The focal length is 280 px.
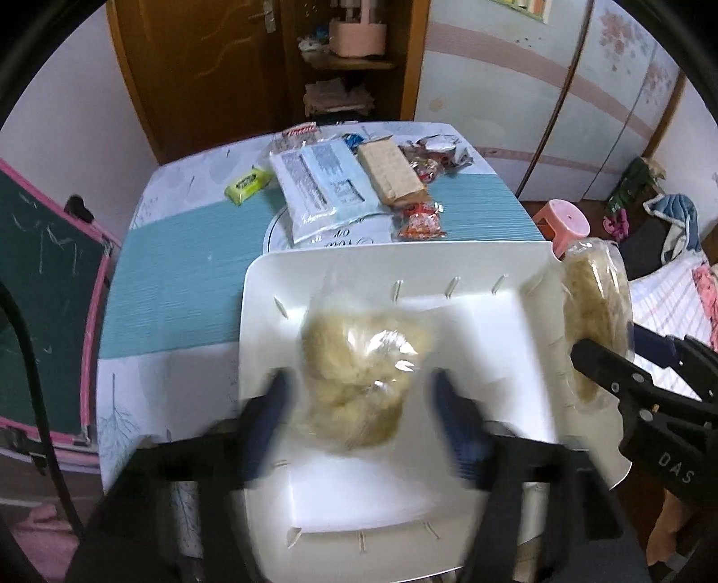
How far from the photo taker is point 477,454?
0.065 metres

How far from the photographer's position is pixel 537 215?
101.5 cm

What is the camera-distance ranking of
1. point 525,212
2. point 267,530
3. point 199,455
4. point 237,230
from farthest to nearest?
point 525,212
point 237,230
point 267,530
point 199,455

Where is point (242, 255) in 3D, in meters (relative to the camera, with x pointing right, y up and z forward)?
(-0.140, 0.058, 0.312)

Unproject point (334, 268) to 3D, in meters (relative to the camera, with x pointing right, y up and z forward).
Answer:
(-0.019, 0.030, 0.231)

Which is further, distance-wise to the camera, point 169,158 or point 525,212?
point 169,158

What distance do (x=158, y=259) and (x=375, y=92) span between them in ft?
3.564

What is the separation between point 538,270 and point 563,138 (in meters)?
1.372

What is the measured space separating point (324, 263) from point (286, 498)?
0.206 m

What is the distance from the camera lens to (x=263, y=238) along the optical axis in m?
0.326

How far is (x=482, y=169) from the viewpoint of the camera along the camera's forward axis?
41.7cm

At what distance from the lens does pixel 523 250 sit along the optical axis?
0.757ft

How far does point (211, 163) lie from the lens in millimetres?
415

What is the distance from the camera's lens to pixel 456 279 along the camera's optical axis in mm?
261

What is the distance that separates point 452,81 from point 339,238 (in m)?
0.872

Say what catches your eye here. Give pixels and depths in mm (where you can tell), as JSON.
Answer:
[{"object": "white bin", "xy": [534, 269], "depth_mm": 258}, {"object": "small snack bag", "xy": [359, 377]}, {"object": "tabletop", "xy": [180, 278], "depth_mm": 297}]

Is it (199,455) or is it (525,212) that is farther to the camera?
(525,212)

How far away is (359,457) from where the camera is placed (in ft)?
0.702
